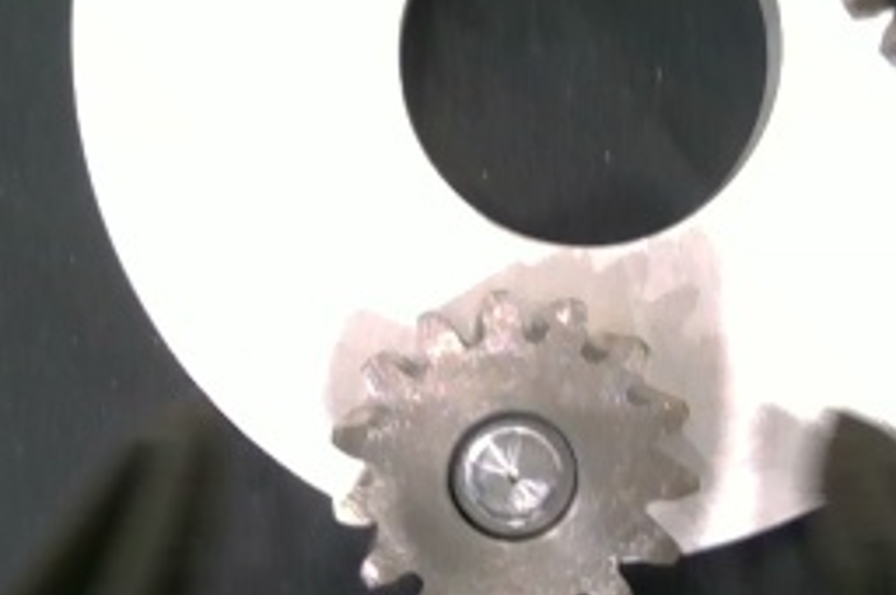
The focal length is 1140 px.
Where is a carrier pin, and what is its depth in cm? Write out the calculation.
Pixel: (512, 474)
Opposite edges: (449, 477), (575, 477)
Size in pixels = 575 - 449 = 126 px
Real size ~ 1.4 cm
Distance from the camera = focal length * real size / size in pixels = 1140 * 1.4 / 126 = 12.7 cm
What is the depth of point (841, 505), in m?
0.121
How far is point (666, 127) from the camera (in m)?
0.159
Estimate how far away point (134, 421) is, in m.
0.166
